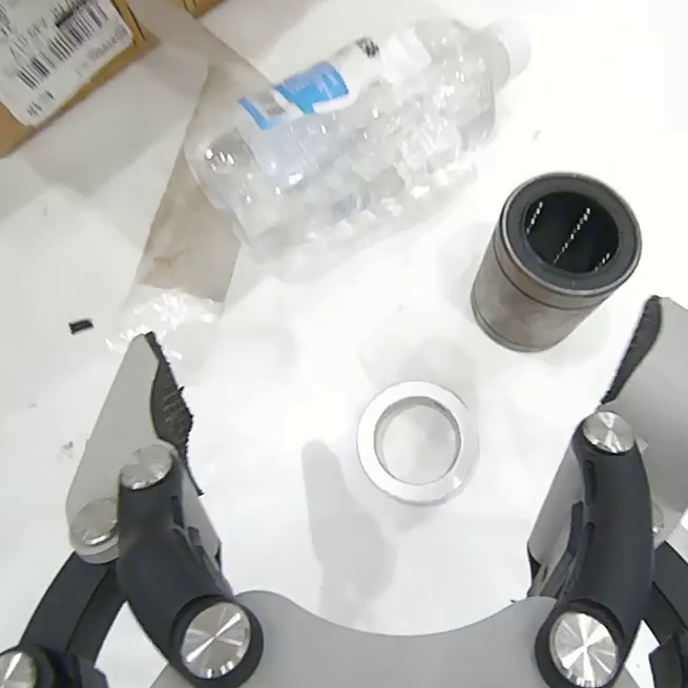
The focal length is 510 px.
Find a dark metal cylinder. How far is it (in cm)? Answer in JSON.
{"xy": [565, 246], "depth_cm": 20.7}
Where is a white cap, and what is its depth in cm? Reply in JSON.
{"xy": [504, 29], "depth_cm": 27.0}
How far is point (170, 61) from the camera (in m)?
0.298
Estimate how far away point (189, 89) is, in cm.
29.1
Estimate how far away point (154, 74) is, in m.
0.294
